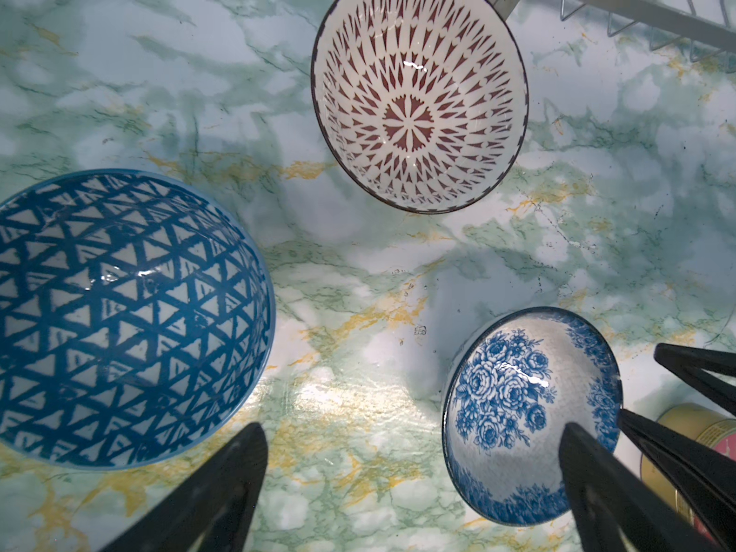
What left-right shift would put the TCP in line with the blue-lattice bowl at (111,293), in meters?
0.156 meters left.
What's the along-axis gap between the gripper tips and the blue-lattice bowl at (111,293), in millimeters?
78 millimeters.
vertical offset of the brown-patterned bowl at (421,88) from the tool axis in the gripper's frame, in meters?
0.091 meters up.
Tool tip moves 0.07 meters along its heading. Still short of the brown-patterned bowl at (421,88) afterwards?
Yes.
